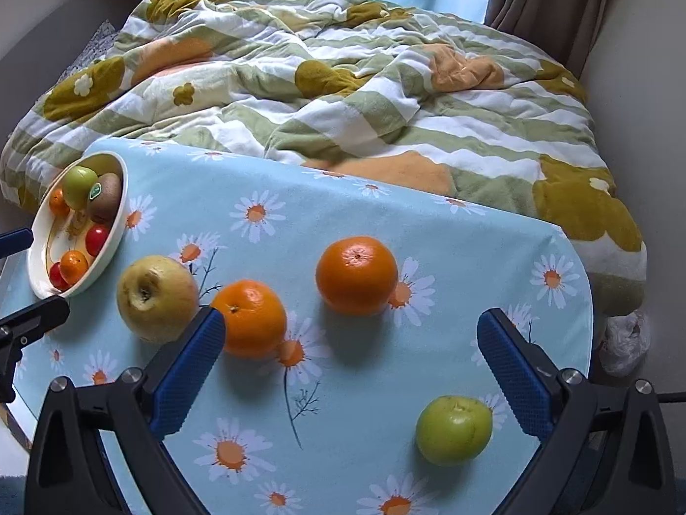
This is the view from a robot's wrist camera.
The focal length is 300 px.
- Give your best guess for how wide the orange at column 357, row 268 is. (Unit: centimeters)
- Something like 5.7 centimetres.
- In the actual world, the apple at column 455, row 426 is how far from the orange at column 357, row 268? (Unit: centimeters)
- Around 12.4 centimetres.
- What's the camera depth reading for the striped quilt at column 327, row 73? (Unit: centimeters)
- That's 60.3 centimetres.
